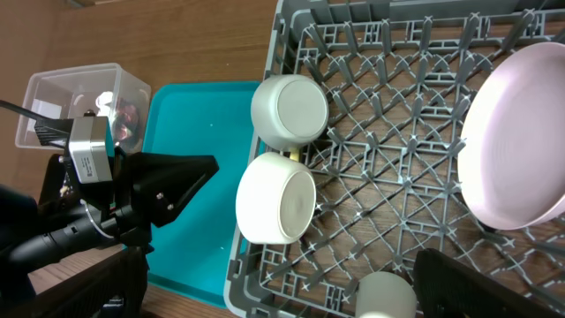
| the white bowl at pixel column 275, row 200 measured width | 4.0 in |
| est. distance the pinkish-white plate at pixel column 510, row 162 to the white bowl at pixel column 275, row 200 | 10.3 in |
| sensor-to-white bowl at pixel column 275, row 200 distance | 13.5 in |
